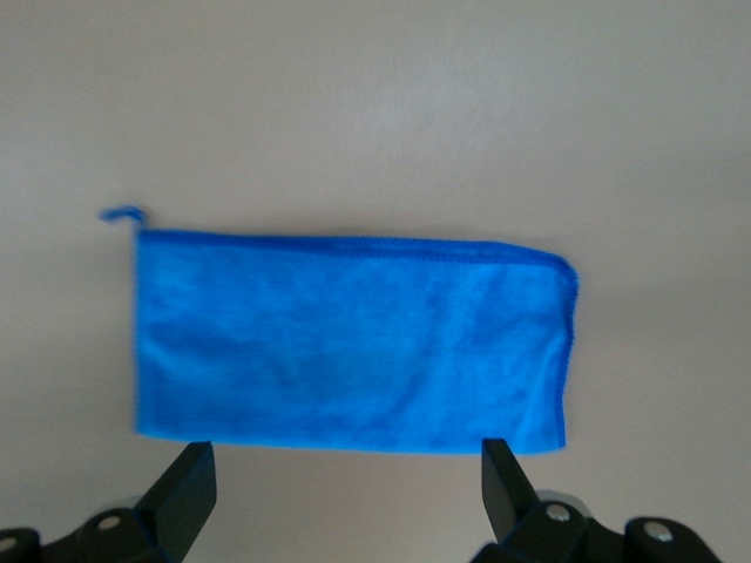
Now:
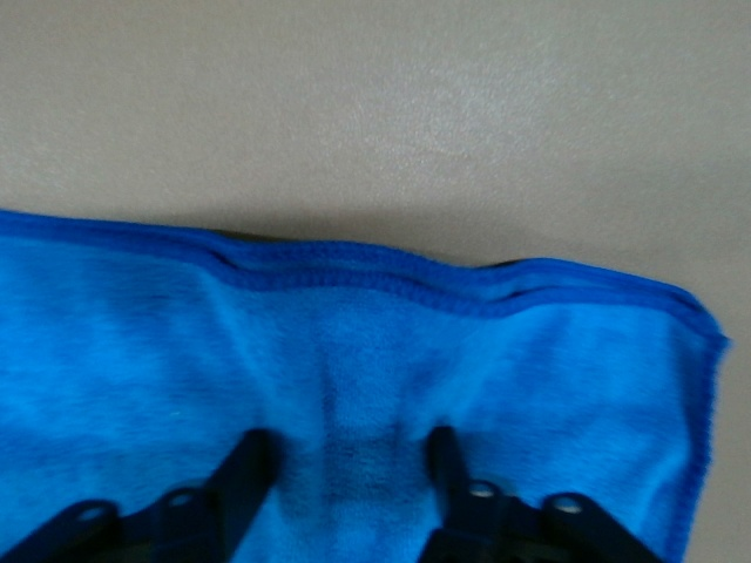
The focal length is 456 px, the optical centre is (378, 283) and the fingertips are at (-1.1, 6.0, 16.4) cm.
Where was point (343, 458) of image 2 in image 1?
[392, 342]
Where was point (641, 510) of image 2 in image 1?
[544, 365]
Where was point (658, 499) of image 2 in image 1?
[553, 360]
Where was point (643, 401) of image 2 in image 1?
[544, 311]
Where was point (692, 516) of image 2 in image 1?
[567, 371]
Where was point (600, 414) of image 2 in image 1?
[523, 317]
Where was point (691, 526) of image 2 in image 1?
[566, 377]
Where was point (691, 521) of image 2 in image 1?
[566, 374]
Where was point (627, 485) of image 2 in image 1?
[537, 352]
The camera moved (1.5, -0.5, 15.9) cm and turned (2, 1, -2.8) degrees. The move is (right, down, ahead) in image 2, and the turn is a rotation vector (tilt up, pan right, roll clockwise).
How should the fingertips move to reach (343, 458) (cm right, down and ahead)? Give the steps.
Match in image 1: (392, 342)
Lens distortion: small
Without the rotation = (392, 342) rotated by (-2, -1, 2.8) degrees = (381, 359)
Shift in y = 359 − 458 = -99 px
Pixels from centre = 359 − 283 = 76 px
Depth = (focal length × move down − pixels from centre × move ahead) ÷ shift = (456 × (-0.5) − 76 × 15.9) ÷ (-99) = (-228 − 1208.4) ÷ (-99) = -1436.4 ÷ (-99) = 14.5 cm
Right of the camera = (x − centre x) × depth ÷ focal length = (343 − 378) × 14.5 ÷ 456 = -1.1 cm
Down from the camera = (y − centre y) × depth ÷ focal length = (458 − 283) × 14.5 ÷ 456 = 5.6 cm
Offset = (right, down, depth) − fingertips = (-1.1, 5.6, 14.5) − (-1.1, 6.0, 16.4) = (0.0, -0.4, -1.9) cm
Between the fingers? yes
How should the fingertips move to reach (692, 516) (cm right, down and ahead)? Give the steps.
Match in image 1: (567, 371)
Lens distortion: small
Without the rotation = (567, 371) rotated by (-2, -1, 2.8) degrees = (554, 396)
Shift in x = 554 − 692 = -138 px
Pixels from centre = 554 − 378 = 176 px
Depth = (focal length × move right − pixels from centre × move ahead) ÷ shift = (456 × 1.5 − 176 × 15.9) ÷ (-138) = (684 − 2798.4) ÷ (-138) = -2114.4 ÷ (-138) = 15.3 cm
Right of the camera ≈ 10.7 cm
Down from the camera ≈ 7.9 cm
Offset = (right, down, depth) − fingertips = (10.7, 7.9, 15.3) − (-1.1, 6.0, 16.4) = (11.8, 1.9, -1.1) cm
Between the fingers? no
